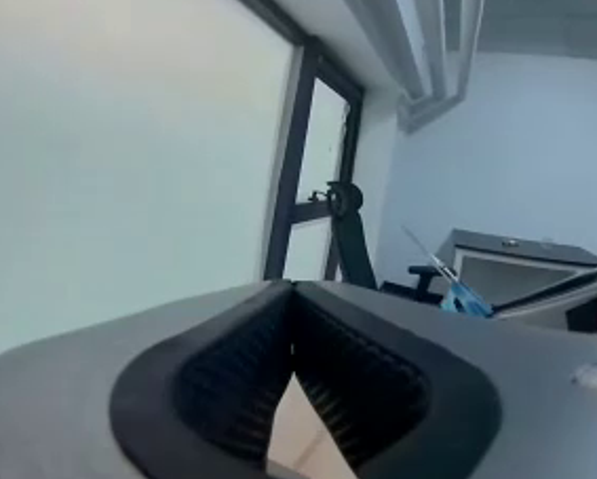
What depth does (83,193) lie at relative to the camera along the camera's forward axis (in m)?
0.711

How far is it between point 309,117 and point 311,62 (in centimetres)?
27.7

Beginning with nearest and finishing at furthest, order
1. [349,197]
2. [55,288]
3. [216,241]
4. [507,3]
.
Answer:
[55,288]
[216,241]
[349,197]
[507,3]

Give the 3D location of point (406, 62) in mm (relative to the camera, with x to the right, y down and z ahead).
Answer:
(814, -1244, 2010)

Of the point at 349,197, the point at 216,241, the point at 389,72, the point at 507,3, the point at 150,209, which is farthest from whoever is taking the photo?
the point at 507,3

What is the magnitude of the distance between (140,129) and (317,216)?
1.337 metres

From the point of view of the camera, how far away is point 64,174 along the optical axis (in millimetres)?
650

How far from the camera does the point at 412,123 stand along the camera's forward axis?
117.83 inches

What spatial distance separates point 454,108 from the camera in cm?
278.3

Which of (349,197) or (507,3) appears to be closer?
(349,197)

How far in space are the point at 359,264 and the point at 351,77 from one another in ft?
4.098

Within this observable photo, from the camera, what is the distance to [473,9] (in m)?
1.143

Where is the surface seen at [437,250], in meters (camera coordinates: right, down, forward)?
(1.335, 0.148, 3.058)

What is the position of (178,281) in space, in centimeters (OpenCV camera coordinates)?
(-42.2, 16.4, 113.7)

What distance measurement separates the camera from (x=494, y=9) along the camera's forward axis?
2378 millimetres

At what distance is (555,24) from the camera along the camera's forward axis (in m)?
2.152

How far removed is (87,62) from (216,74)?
0.481 meters

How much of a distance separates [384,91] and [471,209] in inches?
58.86

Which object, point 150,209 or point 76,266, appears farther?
point 150,209

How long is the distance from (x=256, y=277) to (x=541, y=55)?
3210mm

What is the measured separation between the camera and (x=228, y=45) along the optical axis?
0.977m

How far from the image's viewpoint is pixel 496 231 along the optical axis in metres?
2.795
